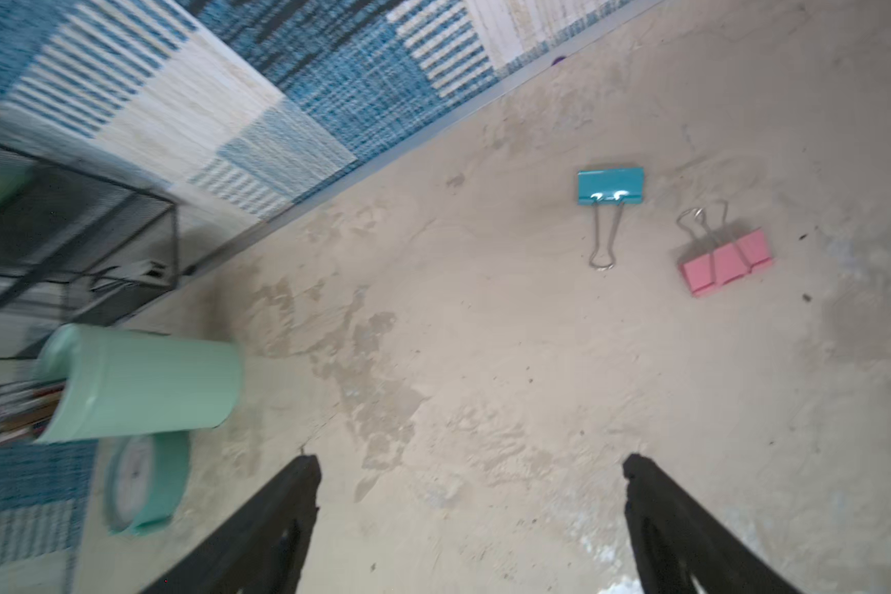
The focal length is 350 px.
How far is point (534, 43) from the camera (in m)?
0.38
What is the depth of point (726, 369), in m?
0.24
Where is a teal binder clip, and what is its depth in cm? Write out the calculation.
Location: (615, 186)
Endpoints: (610, 169), (613, 266)
Size in the image = √((613 − 610)² + (266 − 169)²) = 97 px
True size ≈ 7.6 cm
Distance = focal length × true size ÷ size in the image = 350 × 7.6 ÷ 97 = 27.4 cm
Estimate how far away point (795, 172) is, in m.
0.24
